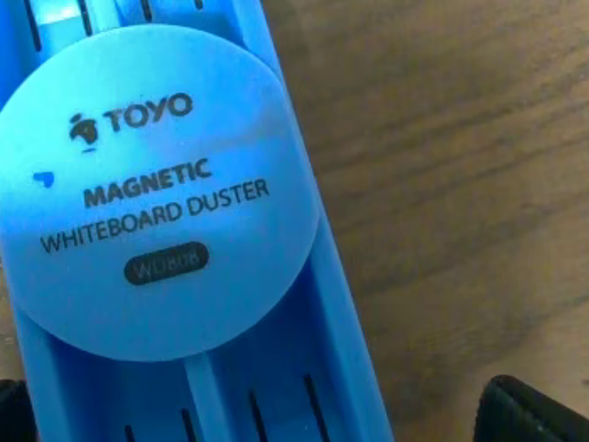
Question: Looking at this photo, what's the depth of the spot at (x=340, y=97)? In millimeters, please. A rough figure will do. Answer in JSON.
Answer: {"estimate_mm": 117}

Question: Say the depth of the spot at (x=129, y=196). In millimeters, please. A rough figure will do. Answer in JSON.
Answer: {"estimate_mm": 83}

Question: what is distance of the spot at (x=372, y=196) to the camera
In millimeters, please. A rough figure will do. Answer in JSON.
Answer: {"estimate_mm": 115}

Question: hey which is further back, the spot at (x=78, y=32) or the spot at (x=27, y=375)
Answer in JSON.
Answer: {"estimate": "spot at (x=78, y=32)"}

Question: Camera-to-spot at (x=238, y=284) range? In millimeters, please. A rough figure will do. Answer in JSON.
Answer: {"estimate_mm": 83}

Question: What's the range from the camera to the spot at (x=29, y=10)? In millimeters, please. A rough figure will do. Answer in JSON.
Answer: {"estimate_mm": 99}

